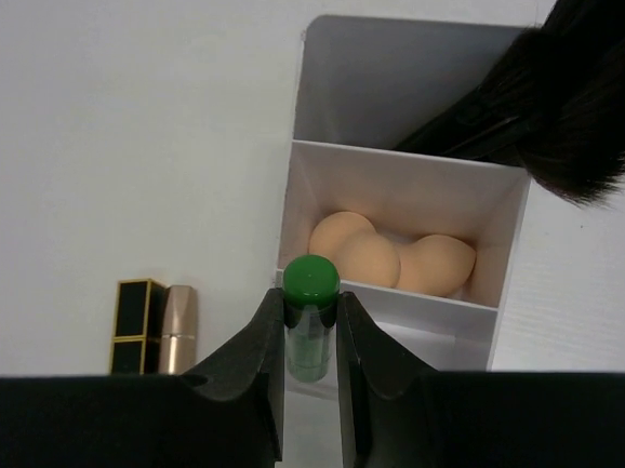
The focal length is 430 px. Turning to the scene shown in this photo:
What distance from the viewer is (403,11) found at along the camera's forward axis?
0.327m

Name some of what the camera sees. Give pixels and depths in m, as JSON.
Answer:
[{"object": "brush", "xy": [583, 83], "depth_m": 0.122}, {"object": "green tube", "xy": [310, 301], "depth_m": 0.125}]

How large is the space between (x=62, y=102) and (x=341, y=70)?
275 mm

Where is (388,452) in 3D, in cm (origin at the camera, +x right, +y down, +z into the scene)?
(1.1, 3.1, 6.0)

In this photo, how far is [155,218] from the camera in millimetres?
300

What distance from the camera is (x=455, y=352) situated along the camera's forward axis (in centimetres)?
23.1

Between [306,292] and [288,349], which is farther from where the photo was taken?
[288,349]

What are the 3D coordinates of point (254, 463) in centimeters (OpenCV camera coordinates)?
(-1.1, 4.4, 8.0)

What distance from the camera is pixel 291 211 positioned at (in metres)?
0.189

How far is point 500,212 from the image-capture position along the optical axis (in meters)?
0.182

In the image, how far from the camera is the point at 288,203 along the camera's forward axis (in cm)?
18.3

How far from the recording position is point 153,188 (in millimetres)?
309

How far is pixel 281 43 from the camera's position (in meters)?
0.334

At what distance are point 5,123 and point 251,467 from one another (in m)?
0.393

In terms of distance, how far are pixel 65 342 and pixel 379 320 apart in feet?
0.676

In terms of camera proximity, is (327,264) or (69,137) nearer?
(327,264)

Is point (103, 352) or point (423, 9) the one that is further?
point (423, 9)

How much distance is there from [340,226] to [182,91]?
0.642 feet
